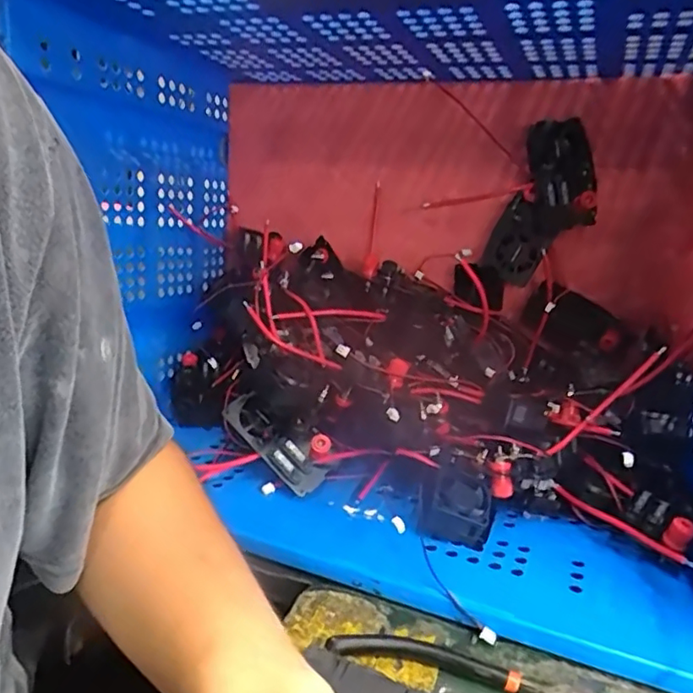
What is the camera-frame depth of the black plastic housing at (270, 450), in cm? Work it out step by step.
Edge pixels: (234, 398), (320, 484)
Actual size across the line of sight: about 9.8 cm
Apparent size = sqrt((320 - 234)^2 + (484 - 398)^2) = 122 px
Focal length: about 590 px
Depth = focal length * actual size / apparent size = 590 * 9.8 / 122 = 47.4 cm
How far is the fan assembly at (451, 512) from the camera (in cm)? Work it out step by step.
Edge pixels: (419, 494), (494, 515)
Actual size across the line of sight: about 5.7 cm
Apparent size = sqrt((494 - 419)^2 + (515 - 494)^2) = 78 px
Depth = focal length * actual size / apparent size = 590 * 5.7 / 78 = 43.1 cm
